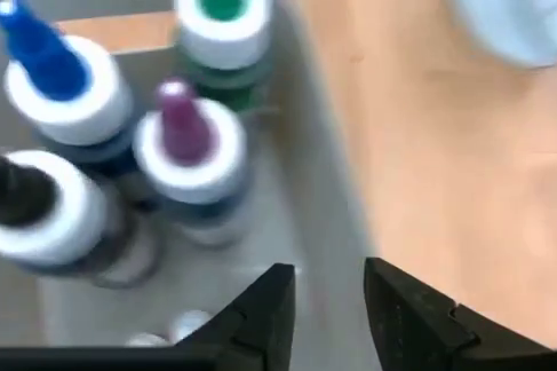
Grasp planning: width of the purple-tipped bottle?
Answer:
1.1 centimetres
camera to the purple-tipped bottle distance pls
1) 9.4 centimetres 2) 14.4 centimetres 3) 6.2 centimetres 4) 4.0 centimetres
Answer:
1) 9.4 centimetres
